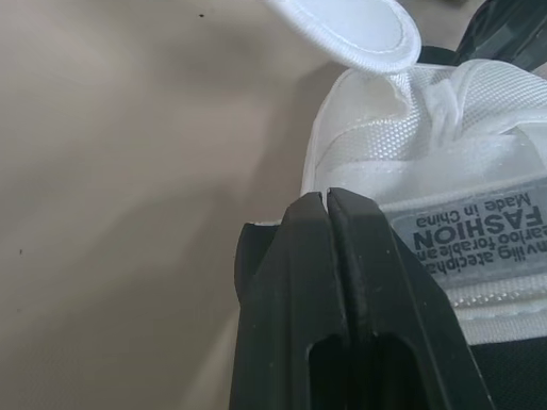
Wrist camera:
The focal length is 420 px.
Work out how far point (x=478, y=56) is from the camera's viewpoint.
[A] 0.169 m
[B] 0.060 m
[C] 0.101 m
[A]
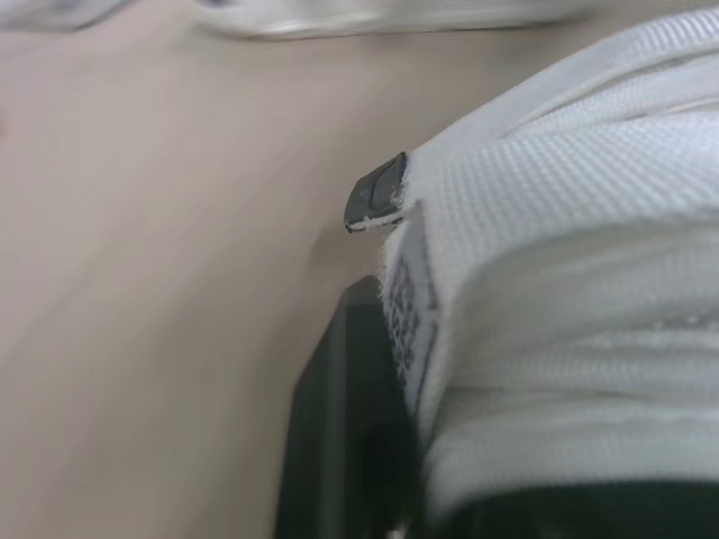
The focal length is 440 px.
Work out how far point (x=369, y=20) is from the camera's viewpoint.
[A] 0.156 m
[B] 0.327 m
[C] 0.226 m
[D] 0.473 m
[C]
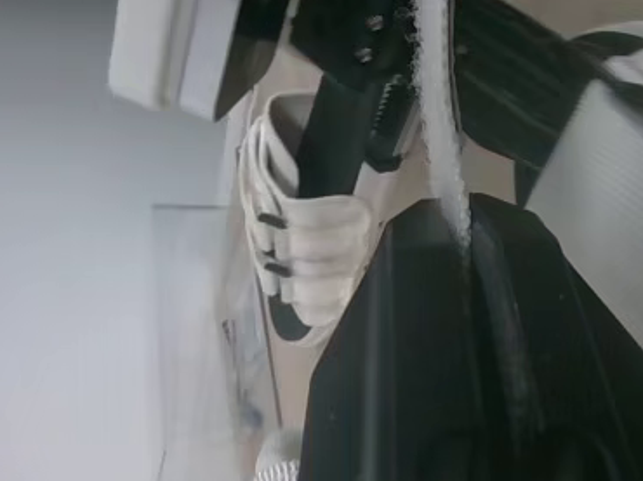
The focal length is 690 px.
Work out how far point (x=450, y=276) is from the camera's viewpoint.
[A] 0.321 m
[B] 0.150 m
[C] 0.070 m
[C]
